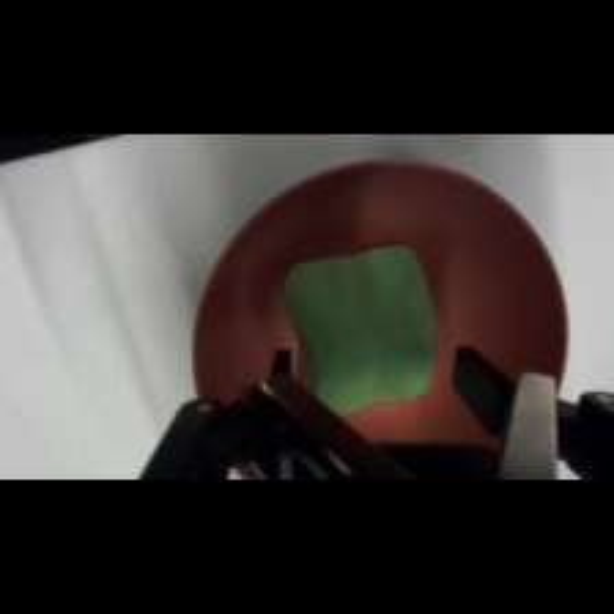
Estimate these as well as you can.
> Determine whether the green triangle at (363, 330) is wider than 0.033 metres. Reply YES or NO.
YES
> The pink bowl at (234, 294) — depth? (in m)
about 0.163 metres
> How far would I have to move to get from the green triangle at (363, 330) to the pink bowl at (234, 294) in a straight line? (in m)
about 0.072 metres
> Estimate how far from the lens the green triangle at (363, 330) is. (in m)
about 0.182 metres
